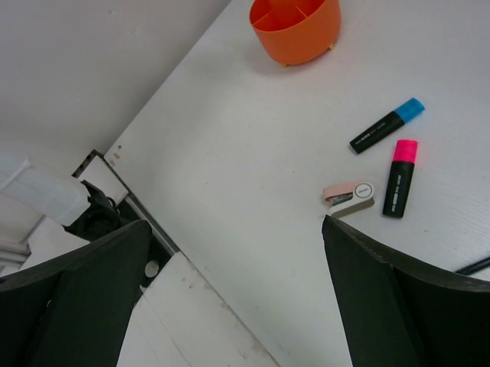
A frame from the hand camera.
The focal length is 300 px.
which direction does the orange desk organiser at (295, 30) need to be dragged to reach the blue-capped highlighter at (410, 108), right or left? Right.
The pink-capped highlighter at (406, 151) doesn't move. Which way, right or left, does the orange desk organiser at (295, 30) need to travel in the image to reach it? Right.
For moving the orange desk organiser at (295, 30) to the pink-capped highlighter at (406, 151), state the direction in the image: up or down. Down.
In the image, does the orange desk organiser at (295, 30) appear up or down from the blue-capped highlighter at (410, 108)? Up.
